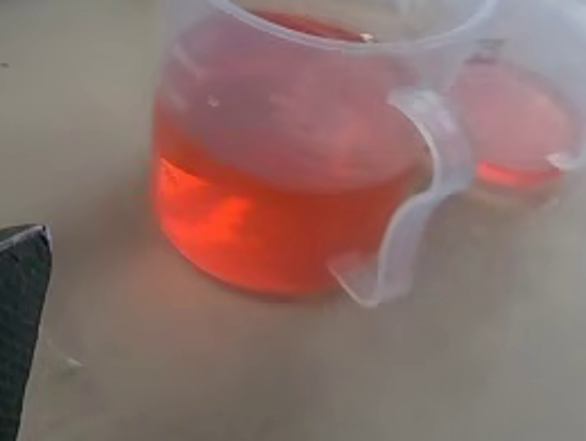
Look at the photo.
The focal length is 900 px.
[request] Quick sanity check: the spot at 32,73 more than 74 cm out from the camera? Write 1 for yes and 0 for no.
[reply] 0
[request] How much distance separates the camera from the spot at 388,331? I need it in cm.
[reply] Estimated at 27.5 cm.
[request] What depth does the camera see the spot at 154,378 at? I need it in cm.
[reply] 25.3 cm from the camera.
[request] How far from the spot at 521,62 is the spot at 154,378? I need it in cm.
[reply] About 16.3 cm.
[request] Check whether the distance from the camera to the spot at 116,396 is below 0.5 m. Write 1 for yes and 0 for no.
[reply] 1
